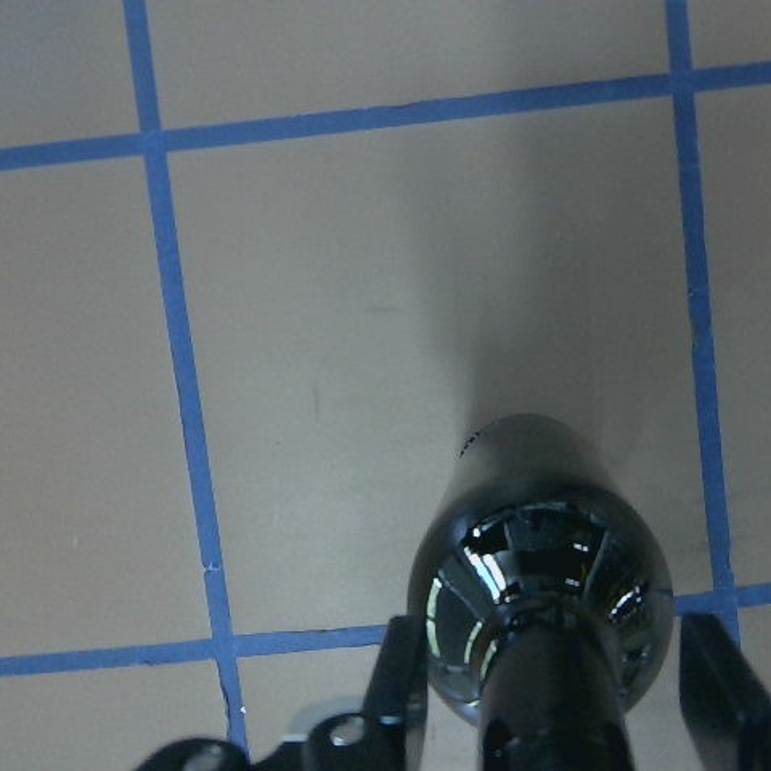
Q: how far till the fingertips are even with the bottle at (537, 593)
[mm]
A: 24 mm
